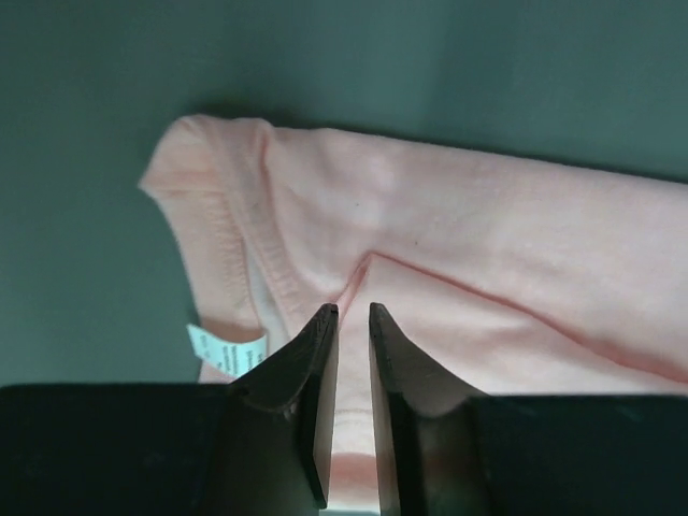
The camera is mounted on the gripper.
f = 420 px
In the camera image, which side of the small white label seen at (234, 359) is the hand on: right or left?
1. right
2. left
1
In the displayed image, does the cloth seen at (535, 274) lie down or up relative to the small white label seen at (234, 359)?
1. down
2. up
2
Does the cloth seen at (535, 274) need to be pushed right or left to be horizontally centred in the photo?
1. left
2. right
1
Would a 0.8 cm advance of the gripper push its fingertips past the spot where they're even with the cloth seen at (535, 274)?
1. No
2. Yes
1
